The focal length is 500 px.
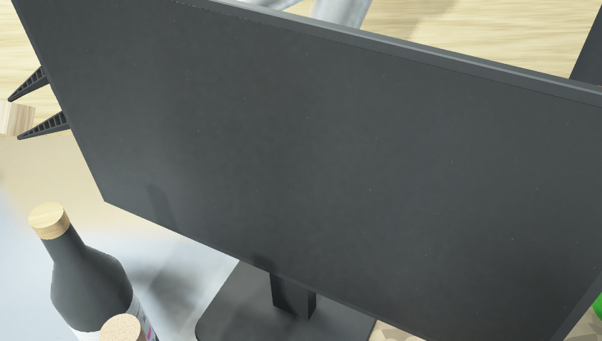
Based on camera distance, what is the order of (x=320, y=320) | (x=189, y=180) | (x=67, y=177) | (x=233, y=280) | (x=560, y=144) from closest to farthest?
(x=560, y=144)
(x=189, y=180)
(x=320, y=320)
(x=233, y=280)
(x=67, y=177)

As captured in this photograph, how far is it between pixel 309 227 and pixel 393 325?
0.160 metres

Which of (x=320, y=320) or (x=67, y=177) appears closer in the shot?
(x=320, y=320)

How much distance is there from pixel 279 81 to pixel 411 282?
0.242 m

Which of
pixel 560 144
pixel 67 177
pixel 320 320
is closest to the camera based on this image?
pixel 560 144

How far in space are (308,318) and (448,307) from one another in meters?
0.238

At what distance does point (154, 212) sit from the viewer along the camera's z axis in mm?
654

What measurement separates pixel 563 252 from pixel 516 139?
11.0cm

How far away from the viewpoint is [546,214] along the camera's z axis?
14.23 inches

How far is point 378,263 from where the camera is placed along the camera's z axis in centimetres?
49.9

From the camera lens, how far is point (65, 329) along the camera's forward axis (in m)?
0.695

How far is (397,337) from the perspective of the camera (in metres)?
0.676

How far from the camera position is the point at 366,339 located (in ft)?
2.183

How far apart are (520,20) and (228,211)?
0.591 meters

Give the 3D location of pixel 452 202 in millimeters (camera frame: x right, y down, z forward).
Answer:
(120, 26, 396)

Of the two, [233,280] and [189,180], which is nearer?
[189,180]

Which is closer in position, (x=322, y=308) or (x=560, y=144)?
(x=560, y=144)

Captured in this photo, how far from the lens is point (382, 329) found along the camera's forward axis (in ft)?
2.245

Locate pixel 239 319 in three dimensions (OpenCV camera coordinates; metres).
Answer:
(-0.084, 0.204, 0.688)

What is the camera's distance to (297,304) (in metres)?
0.664

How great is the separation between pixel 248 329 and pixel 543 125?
0.491m

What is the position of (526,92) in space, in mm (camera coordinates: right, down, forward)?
(138, -48, 306)

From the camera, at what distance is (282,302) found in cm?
68.2
